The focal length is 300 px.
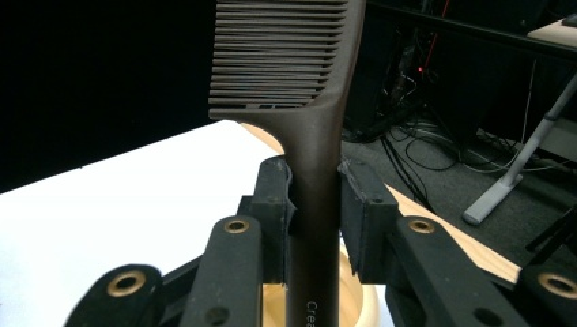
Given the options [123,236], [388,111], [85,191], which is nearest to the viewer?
[123,236]

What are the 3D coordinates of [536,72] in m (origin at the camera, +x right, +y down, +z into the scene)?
(1.096, -0.400, 1.287)

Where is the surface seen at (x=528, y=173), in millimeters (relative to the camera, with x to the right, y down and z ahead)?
(1242, 49, 1507)

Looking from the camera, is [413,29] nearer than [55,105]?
No

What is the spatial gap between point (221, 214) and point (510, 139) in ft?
5.696

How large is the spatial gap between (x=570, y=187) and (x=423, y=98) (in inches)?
32.76

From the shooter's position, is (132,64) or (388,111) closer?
(132,64)

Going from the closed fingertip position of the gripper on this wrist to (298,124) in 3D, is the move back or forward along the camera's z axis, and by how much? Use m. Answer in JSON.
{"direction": "back", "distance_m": 0.033}

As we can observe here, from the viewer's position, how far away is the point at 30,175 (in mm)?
469

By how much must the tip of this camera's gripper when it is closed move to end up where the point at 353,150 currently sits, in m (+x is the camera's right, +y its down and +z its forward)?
(0.349, -0.082, 1.495)

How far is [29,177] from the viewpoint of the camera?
1.541 feet

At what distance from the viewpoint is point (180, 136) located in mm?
487

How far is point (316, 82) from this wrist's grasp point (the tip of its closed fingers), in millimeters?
43

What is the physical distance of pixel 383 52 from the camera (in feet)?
4.711

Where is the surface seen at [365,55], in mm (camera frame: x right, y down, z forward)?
(396, -551, 1492)

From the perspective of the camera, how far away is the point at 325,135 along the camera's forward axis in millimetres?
79

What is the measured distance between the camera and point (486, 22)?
4.462 ft

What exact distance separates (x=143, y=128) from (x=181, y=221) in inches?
10.93

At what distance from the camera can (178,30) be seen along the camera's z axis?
0.511m

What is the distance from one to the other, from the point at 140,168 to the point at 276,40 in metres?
0.396

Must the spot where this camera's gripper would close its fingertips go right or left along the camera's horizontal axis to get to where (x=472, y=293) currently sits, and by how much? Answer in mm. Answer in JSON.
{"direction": "right", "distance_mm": 23}

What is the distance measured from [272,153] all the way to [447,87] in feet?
4.766

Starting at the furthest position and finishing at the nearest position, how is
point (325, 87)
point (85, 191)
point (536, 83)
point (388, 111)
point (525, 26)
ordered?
point (388, 111) → point (536, 83) → point (525, 26) → point (85, 191) → point (325, 87)

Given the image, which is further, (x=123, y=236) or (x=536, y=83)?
(x=536, y=83)

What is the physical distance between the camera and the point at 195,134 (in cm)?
49.5

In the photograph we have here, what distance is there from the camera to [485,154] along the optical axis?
5.228 ft

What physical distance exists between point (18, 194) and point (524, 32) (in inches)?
63.65
